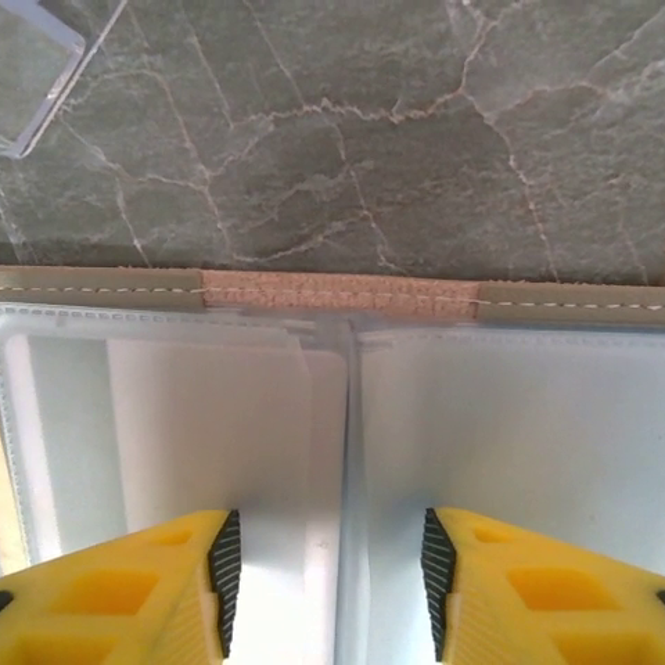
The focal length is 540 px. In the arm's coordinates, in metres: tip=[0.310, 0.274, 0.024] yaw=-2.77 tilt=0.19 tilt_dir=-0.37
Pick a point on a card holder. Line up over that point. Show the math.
Card holder: at (603, 304)
Going straight down, the gripper lands at: (333, 531)
Error right in the image ~ 0.040 m
Error up in the image ~ 0.040 m
Image right, in the arm's axes = (cos(yaw), sin(yaw)) = (cos(-2.77), sin(-2.77)) = (-0.932, -0.363)
Image up, in the arm's axes = (-sin(yaw), cos(yaw)) = (0.363, -0.932)
Move = error right * image right + error up * image up = 0.040 * (-0.932, -0.363) + 0.040 * (0.363, -0.932) = (-0.023, -0.052) m
Target = tip + move = (0.310, 0.274) + (-0.023, -0.052) = (0.287, 0.222) m
Length of the move = sqrt((-0.023)**2 + (-0.052)**2) = 0.057 m
Lined up before the move (within 0.02 m)? 0.057 >= 0.02, so no
